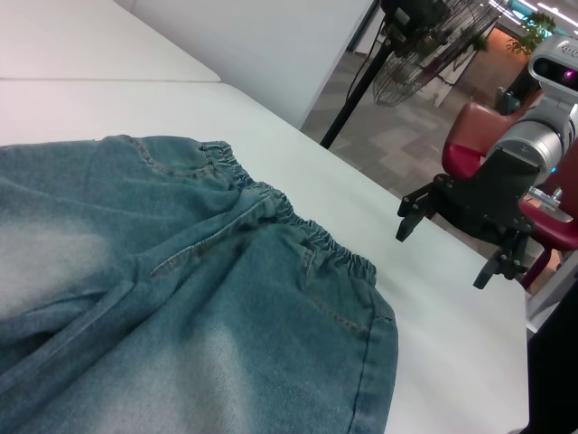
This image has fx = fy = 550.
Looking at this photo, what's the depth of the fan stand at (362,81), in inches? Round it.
70 in
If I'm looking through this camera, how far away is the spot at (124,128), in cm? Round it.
59 cm
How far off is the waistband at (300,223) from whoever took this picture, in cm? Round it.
55 cm
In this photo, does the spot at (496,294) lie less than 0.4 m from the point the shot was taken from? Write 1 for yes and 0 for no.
0
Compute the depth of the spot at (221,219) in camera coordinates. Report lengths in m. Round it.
0.47 m
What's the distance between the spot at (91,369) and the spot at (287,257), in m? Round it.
0.23 m
